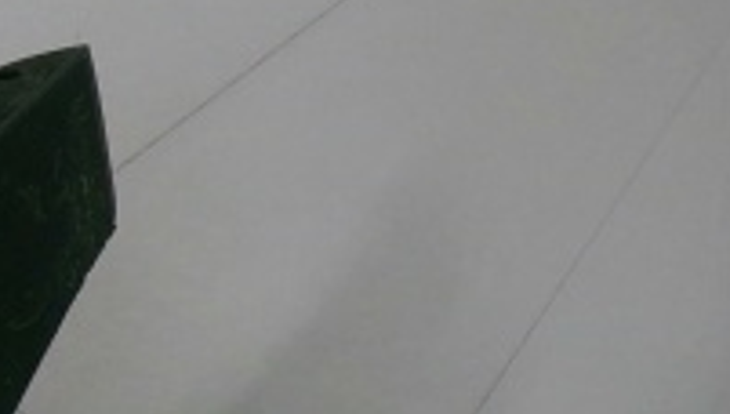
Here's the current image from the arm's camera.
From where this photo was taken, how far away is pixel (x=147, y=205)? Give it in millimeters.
Close to 168mm.
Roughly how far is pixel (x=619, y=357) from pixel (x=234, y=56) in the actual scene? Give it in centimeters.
It comes to 11.5cm.
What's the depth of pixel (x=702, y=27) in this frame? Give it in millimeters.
Estimated at 237mm.
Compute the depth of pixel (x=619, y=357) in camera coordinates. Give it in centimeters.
It's roughly 16.6cm from the lens.
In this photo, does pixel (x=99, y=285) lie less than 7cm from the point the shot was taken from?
no
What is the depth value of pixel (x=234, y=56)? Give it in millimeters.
It's 197mm away.
